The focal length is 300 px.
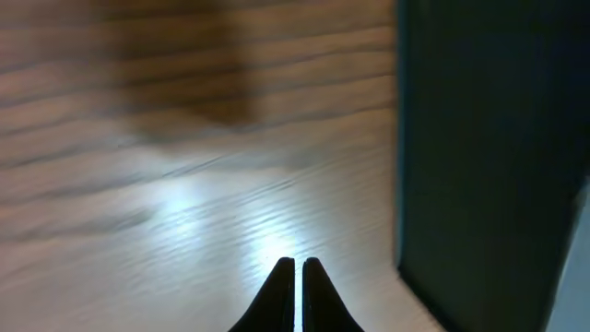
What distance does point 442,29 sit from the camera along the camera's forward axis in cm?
11.3

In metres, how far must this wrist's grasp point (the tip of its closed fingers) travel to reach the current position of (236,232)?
0.058

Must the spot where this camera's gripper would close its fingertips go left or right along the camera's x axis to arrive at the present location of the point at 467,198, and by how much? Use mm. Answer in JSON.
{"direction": "right", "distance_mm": 70}

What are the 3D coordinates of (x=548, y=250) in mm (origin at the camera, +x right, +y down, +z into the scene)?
(79, 27, 93)

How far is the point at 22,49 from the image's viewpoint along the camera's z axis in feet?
0.325

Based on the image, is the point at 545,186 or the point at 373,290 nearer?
the point at 545,186

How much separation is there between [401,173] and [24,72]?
16.4 cm

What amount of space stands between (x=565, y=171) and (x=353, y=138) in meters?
0.080

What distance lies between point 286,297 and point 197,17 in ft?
0.329

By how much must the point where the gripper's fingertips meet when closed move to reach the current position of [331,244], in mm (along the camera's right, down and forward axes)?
(20, 9, 69)

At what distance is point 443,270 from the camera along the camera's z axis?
0.145 meters

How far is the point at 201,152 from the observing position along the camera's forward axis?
12.8cm

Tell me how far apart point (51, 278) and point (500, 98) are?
0.624ft

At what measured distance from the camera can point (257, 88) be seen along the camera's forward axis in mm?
124

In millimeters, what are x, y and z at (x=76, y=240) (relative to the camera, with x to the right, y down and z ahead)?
(-94, 31, 126)

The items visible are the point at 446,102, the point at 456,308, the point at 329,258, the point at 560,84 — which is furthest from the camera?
the point at 329,258

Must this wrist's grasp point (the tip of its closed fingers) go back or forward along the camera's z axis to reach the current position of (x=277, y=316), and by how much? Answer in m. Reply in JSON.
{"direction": "back", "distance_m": 0.036}

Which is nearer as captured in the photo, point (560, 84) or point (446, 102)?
point (560, 84)

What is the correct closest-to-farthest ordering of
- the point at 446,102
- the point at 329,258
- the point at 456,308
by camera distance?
1. the point at 446,102
2. the point at 456,308
3. the point at 329,258

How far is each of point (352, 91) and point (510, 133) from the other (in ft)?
0.209

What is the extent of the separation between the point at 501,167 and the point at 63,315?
194 millimetres

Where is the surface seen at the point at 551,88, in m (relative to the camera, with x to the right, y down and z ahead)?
(0.071, -0.022, 0.082)

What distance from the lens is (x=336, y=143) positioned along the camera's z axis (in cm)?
14.3

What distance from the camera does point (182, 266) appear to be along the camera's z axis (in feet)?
0.473

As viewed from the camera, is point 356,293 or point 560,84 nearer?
point 560,84

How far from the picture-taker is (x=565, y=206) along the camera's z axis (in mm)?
86

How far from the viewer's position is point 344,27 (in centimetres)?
12.5
